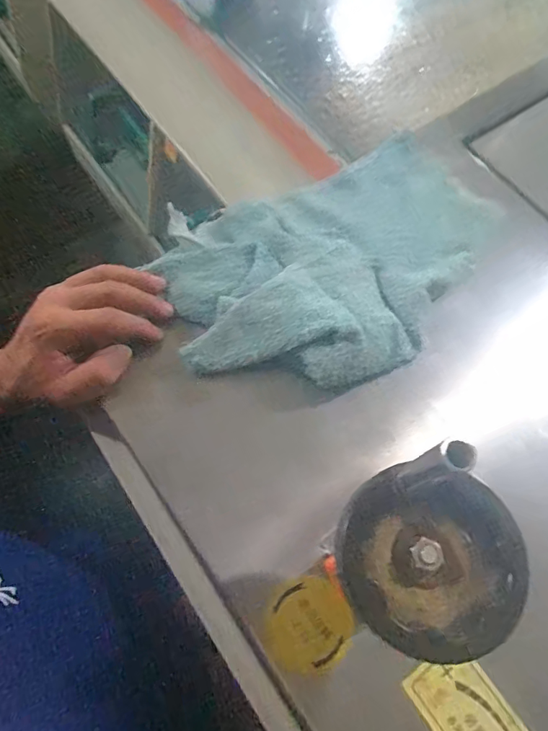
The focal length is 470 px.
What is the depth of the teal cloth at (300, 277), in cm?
40.2
